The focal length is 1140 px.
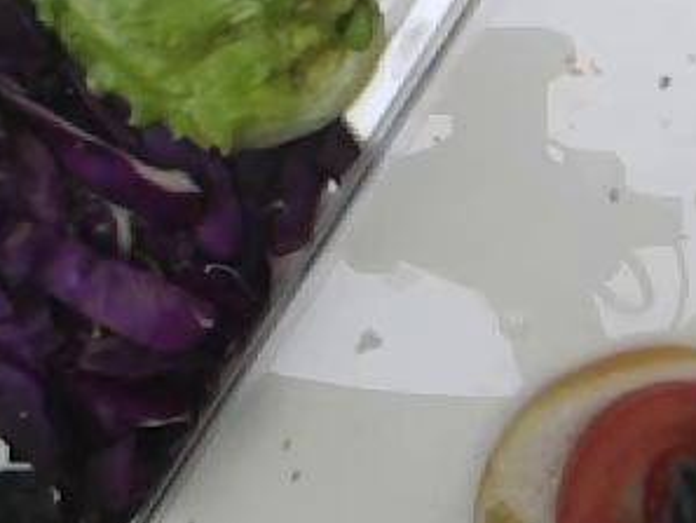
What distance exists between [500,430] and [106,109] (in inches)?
4.60

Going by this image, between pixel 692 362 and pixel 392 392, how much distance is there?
0.069 metres

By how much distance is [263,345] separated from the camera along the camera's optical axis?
27.3 centimetres

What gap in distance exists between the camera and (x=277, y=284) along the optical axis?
266 millimetres

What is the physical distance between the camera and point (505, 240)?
0.263 meters

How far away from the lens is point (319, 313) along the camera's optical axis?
271 millimetres

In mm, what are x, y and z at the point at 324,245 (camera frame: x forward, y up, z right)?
(267, 4, -5)

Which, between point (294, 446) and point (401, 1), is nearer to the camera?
point (401, 1)

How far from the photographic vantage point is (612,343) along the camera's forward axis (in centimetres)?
26.3

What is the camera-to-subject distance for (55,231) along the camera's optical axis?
259mm

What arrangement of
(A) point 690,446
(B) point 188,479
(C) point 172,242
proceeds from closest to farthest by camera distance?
(A) point 690,446
(C) point 172,242
(B) point 188,479

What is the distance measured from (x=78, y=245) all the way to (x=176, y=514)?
74 millimetres

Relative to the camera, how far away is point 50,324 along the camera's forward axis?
0.853 ft

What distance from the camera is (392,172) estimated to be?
264mm

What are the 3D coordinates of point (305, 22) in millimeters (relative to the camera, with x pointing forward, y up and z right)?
(247, 51, -9)

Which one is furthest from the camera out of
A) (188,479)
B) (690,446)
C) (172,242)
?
(188,479)

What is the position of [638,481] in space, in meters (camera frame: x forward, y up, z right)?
(0.241, -0.046, 0.061)

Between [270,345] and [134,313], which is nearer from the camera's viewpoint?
[134,313]

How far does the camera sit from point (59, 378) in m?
0.262

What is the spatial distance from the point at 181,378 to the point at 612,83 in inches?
4.56

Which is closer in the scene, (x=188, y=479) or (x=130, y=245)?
(x=130, y=245)

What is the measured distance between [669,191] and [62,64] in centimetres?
13.7

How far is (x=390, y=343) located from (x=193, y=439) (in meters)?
0.053
